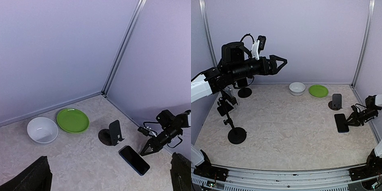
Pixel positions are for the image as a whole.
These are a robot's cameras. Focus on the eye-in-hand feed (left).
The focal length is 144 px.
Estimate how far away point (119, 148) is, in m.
0.612
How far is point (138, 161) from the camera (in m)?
0.572
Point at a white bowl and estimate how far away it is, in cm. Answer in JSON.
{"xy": [41, 130], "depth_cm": 50.8}
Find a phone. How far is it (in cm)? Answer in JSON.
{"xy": [133, 159], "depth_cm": 57.2}
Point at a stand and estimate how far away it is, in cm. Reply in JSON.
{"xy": [113, 134], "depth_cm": 58.7}
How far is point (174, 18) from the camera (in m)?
0.586
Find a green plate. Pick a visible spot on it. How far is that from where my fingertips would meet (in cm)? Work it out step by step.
Where the fingertips would meet: at (110, 164), depth ≈ 9.4 cm
Green plate: at (72, 120), depth ≈ 63.8 cm
Ahead = object depth - fingertip depth = 63.8 - 9.4 = 54.4 cm
Right of the fingertips ≈ -16.7 cm
Down from the fingertips ≈ 7.4 cm
Straight-line distance = sqrt(ahead^2 + right^2 + down^2) = sqrt(54.4^2 + (-16.7)^2 + 7.4^2) = 57.4 cm
